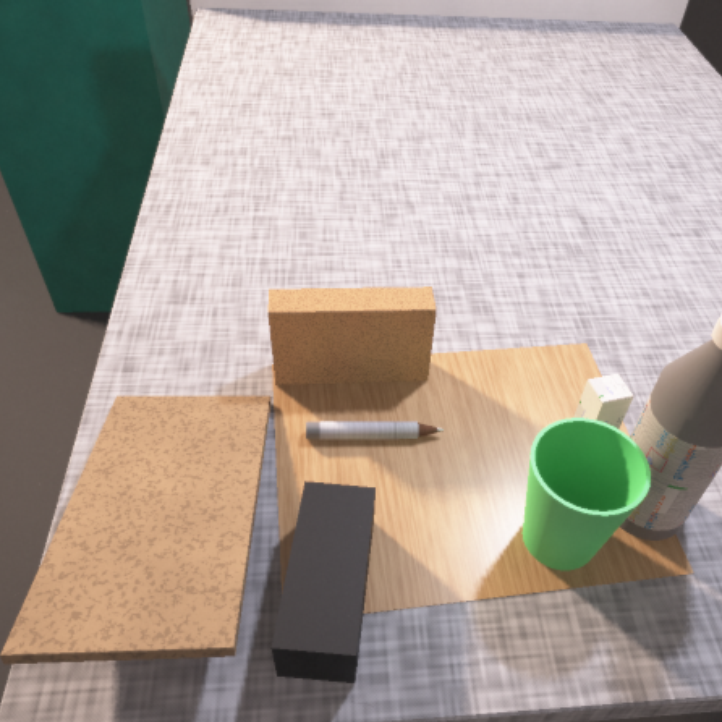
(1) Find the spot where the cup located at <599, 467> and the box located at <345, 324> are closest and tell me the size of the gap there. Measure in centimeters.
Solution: 15
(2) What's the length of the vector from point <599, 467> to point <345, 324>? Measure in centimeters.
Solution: 23
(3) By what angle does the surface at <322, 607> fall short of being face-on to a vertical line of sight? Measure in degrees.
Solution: 0
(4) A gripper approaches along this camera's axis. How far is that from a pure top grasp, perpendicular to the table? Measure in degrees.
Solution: 45
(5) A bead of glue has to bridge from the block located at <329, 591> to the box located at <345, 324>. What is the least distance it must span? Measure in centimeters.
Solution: 14
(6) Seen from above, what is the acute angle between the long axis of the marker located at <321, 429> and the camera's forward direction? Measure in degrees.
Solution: 88
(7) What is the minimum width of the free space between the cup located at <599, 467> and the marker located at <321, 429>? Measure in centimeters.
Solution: 10
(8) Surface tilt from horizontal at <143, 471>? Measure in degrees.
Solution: 12
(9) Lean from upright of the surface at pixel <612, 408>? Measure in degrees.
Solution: 1
